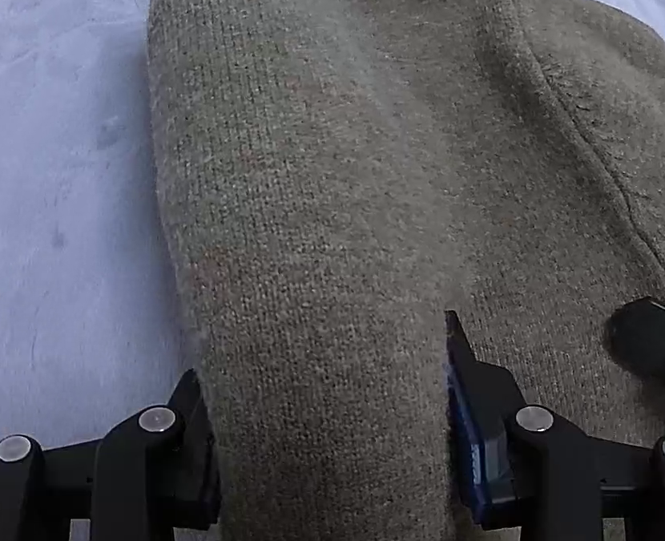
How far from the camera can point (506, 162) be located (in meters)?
0.148

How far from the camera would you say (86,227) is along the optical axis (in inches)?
7.15

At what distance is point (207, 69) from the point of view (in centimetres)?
9.7

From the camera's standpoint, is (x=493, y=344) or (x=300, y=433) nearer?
(x=300, y=433)

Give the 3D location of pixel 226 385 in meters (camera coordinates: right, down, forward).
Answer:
(-0.018, 0.020, 0.081)

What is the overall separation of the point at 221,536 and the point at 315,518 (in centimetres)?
1.7

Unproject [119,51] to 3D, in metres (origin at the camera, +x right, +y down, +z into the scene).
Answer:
(-0.102, -0.100, 0.201)

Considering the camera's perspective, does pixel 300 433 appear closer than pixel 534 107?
Yes

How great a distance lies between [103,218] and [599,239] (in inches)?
7.24

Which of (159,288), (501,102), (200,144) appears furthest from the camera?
(159,288)

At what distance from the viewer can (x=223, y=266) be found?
0.087 meters

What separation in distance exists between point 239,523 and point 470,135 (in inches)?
5.06

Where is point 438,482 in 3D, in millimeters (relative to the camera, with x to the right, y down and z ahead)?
(19, 39, 84)

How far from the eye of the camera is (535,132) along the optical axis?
0.485 feet

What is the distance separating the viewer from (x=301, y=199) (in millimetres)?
94

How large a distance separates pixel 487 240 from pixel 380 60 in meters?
0.067

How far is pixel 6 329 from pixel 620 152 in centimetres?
23.0

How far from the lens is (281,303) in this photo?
0.280ft

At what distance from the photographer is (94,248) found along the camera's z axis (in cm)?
18.1

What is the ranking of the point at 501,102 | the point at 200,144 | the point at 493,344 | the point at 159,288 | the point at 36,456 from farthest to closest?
1. the point at 159,288
2. the point at 501,102
3. the point at 493,344
4. the point at 200,144
5. the point at 36,456

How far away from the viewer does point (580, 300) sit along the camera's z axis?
13.6 cm

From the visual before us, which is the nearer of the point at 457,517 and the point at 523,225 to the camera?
the point at 457,517

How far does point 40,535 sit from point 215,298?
0.171 ft
